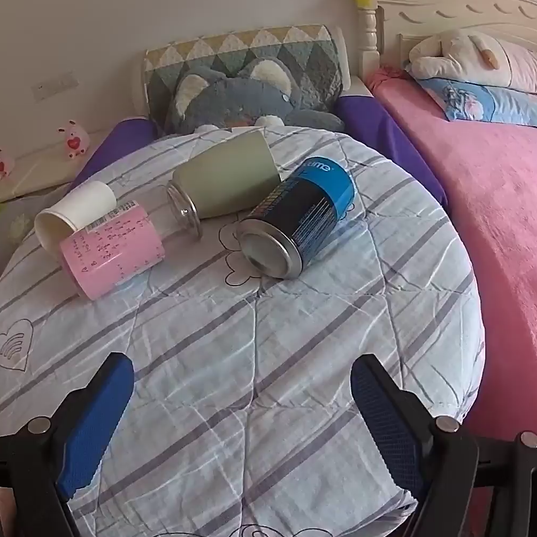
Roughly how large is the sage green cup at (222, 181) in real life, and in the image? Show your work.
Actual size ≈ 10.6 cm
Endpoints: (173, 205), (272, 157)
Size in pixels = √((272 - 173)² + (205 - 157)²) = 110 px
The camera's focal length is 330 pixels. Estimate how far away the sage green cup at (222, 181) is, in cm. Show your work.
Distance from the camera = focal length × actual size / size in pixels = 330 × 10.6 / 110 = 31.8 cm
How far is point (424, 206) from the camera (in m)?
0.32
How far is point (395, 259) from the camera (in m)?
0.27
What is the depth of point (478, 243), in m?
0.49
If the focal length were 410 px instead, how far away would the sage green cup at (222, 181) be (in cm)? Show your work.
Distance from the camera = focal length × actual size / size in pixels = 410 × 10.6 / 110 = 39.5 cm
